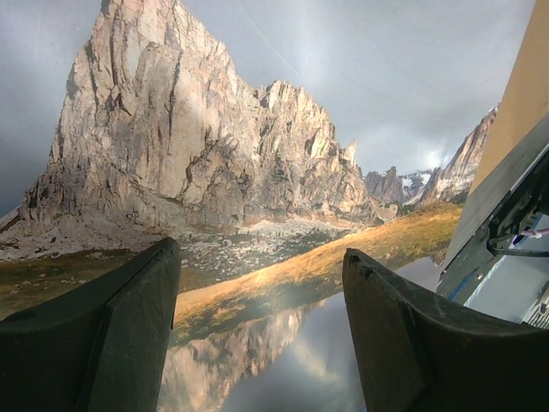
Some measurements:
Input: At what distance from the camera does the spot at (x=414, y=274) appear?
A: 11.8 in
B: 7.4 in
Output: A: 11.8 in
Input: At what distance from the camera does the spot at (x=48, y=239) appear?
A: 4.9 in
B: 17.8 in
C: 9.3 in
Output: A: 4.9 in
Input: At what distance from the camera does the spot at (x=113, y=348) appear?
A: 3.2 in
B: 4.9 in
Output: A: 3.2 in
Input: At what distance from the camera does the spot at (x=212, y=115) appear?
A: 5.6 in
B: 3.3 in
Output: A: 5.6 in
